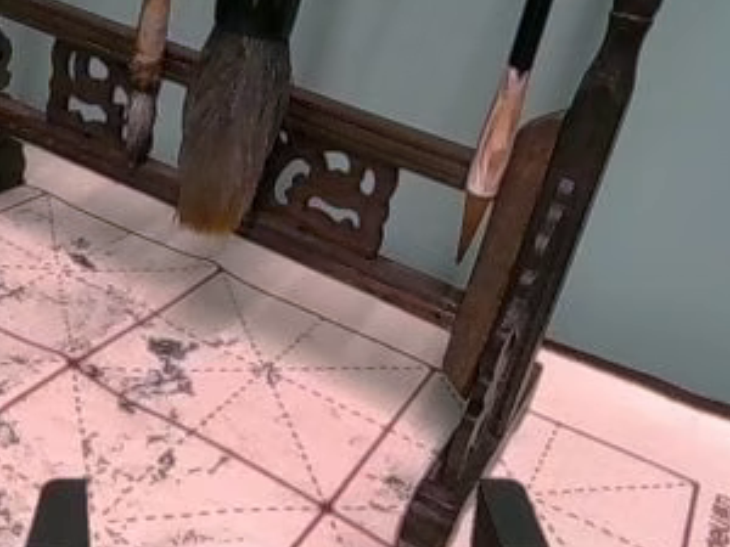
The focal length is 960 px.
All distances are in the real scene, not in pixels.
- Measure pixel (135,178) to pixel (69,69), straight line.
- 5.0 cm
- Measure pixel (98,8) to pixel (142,246), straight line.
- 13.4 cm
- Measure pixel (156,237) to pixel (670,207), straight line.
- 21.5 cm
- Guess how far pixel (98,8) is from the lens.
- 45.9 cm
- From the camera, how far is pixel (670,207)?
- 38.8 cm
- Find the distance between pixel (135,178) and the camera.
- 34.8 cm
